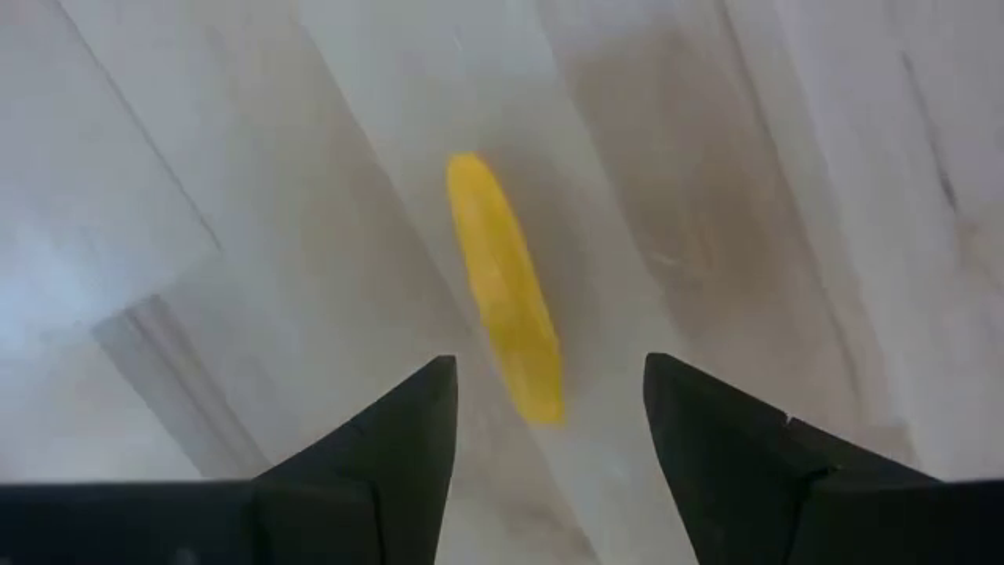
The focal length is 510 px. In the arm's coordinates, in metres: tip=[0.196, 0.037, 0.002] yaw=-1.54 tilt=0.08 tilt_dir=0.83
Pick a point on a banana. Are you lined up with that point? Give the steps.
Banana: pixel (502, 286)
Where the gripper would land: (551, 354)
Error right in the picture ≈ -0.012 m
Error up in the picture ≈ 0.016 m
Picture right, in the arm's axes = (cos(yaw), sin(yaw)) = (cos(-1.54), sin(-1.54)) = (0.031, -1.000)
Picture up, in the arm's axes = (-sin(yaw), cos(yaw)) = (1.000, 0.031)
Move = error right × picture right + error up × picture up = -0.012 × (0.031, -1.000) + 0.016 × (1.000, 0.031) = (0.016, 0.012) m
New position = tip + move = (0.196, 0.037) + (0.016, 0.012) = (0.212, 0.049) m
Distance to move = √(0.016² + 0.012²) = 0.02000 m
Lined up (within 0.02 m)? 0.02000 ≥ 0.02, so no
